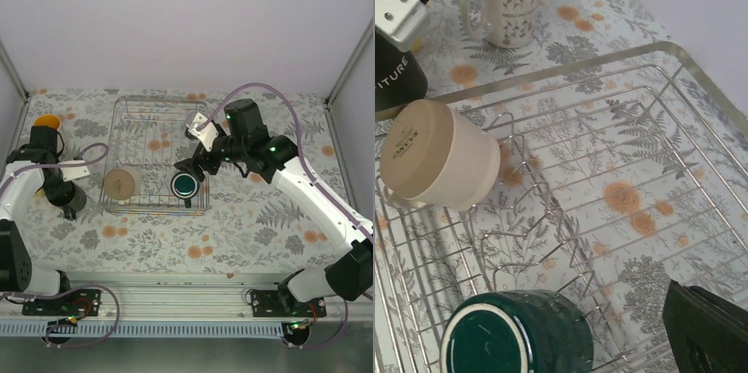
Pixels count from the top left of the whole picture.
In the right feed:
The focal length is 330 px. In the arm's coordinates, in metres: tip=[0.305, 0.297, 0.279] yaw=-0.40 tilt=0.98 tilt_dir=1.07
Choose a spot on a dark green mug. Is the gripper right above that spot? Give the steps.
Dark green mug: at (519, 335)
Where the gripper would land: (492, 348)
Offset right in the picture ≈ 0.015 m
Offset up in the picture ≈ 0.006 m
Picture right, in the arm's axes = (cos(yaw), sin(yaw)) = (cos(-0.40), sin(-0.40)) = (0.921, -0.389)
Picture up, in the arm's axes = (-sin(yaw), cos(yaw)) = (0.389, 0.921)
Move = offset right · picture right + offset up · picture up = 0.015 · (0.921, -0.389) + 0.006 · (0.389, 0.921) = (0.016, 0.000) m
Goal = tip + move = (0.305, 0.297) + (0.016, 0.000) = (0.321, 0.297) m
Length of the move = √(0.016² + 0.000²) = 0.016 m
Lined up (within 0.02 m)? 0.016 < 0.02, so yes
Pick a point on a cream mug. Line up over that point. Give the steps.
Cream mug: at (433, 155)
Where the gripper would land: (492, 348)
Offset right in the picture ≈ -0.054 m
Offset up in the picture ≈ 0.142 m
Picture right, in the arm's axes = (cos(yaw), sin(yaw)) = (cos(-0.40), sin(-0.40)) = (0.921, -0.389)
Picture up, in the arm's axes = (-sin(yaw), cos(yaw)) = (0.389, 0.921)
Move = offset right · picture right + offset up · picture up = -0.054 · (0.921, -0.389) + 0.142 · (0.389, 0.921) = (0.006, 0.152) m
Goal = tip + move = (0.305, 0.297) + (0.006, 0.152) = (0.311, 0.449) m
Length of the move = √(0.006² + 0.152²) = 0.152 m
Lined up before moving (within 0.02 m)? 0.152 ≥ 0.02, so no
